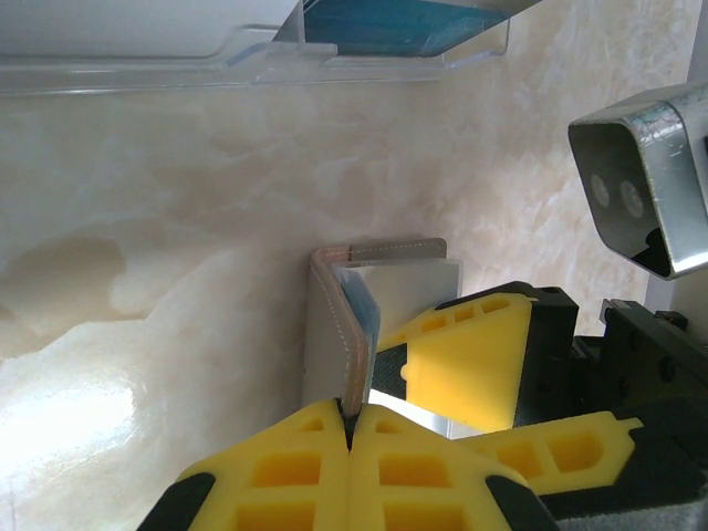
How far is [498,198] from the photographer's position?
0.805 ft

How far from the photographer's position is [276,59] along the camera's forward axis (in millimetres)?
137

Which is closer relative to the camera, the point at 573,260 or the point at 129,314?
the point at 129,314

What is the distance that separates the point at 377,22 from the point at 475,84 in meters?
0.098

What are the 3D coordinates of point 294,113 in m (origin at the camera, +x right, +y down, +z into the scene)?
(-0.017, -0.052, 0.146)

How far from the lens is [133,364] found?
0.127m

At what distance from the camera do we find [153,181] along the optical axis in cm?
12.0

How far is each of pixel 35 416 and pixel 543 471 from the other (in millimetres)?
123

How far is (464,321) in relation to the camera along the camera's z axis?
0.518 feet

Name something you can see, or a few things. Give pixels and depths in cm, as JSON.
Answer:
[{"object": "card rack", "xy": [264, 53], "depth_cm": 13.3}]

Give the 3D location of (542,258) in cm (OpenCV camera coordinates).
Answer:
(13.6, -0.8, 30.0)

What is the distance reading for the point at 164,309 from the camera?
12.9cm

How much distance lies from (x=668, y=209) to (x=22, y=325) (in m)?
0.155

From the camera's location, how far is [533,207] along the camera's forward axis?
0.910 ft

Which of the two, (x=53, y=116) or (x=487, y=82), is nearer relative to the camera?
(x=53, y=116)

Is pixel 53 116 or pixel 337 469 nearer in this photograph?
pixel 337 469

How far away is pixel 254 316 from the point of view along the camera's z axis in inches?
5.97

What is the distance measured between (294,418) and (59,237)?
0.250ft
